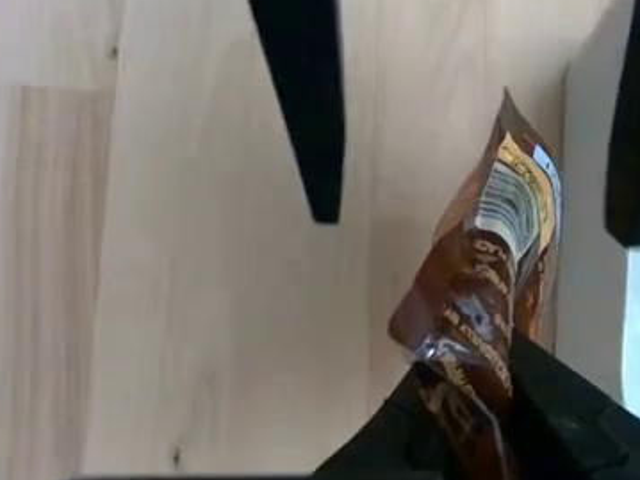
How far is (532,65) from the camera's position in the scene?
0.745 feet

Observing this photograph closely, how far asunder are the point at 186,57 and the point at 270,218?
67mm

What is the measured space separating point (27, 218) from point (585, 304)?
191 mm

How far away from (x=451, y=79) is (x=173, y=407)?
0.518 ft

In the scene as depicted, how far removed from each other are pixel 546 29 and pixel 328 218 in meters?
0.184

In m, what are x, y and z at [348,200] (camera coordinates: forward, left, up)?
(0.218, -0.011, 0.014)

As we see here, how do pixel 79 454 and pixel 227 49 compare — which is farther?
pixel 227 49

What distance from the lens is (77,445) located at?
0.205 m

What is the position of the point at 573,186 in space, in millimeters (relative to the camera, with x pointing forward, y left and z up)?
(203, -92, 20)

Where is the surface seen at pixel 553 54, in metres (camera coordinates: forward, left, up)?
(0.228, -0.095, 0.076)

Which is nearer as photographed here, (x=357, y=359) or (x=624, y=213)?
(x=624, y=213)

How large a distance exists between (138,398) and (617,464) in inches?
7.09

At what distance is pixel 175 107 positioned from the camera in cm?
22.4

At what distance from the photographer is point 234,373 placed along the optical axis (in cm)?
20.8

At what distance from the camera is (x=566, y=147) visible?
0.213 m

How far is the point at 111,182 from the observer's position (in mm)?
220

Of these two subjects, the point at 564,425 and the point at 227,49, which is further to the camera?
the point at 227,49

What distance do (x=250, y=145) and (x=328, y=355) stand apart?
0.082 meters

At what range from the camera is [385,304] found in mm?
212

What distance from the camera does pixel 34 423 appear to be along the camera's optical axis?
0.207 m

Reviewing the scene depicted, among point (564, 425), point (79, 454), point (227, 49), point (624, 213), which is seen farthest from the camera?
point (227, 49)

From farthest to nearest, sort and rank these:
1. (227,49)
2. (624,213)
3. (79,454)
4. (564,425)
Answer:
(227,49), (79,454), (624,213), (564,425)

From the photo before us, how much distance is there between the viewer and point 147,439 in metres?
0.205
